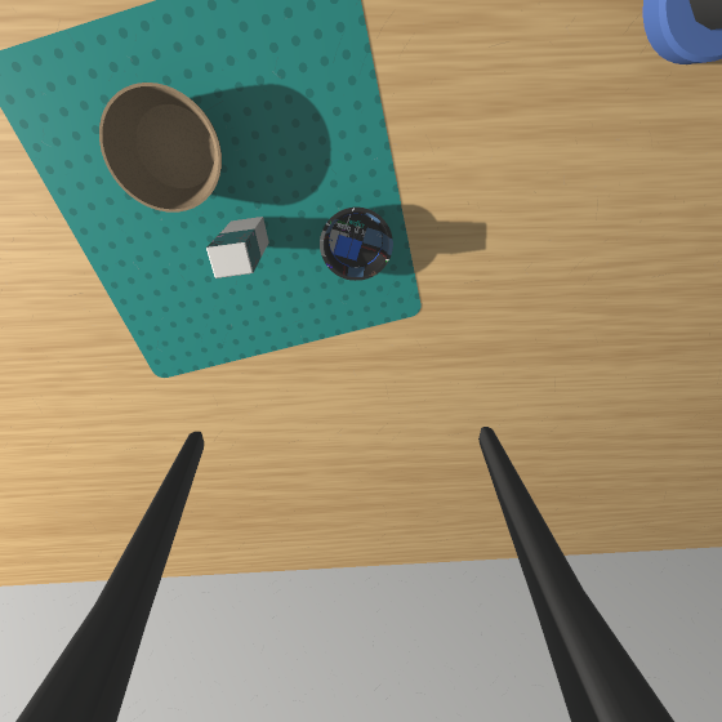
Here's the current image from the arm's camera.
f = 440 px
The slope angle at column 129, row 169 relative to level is 72 degrees.
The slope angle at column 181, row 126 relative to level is 0 degrees.
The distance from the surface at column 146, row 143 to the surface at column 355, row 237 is 17.3 centimetres.
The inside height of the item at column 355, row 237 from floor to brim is 1.5 centimetres.
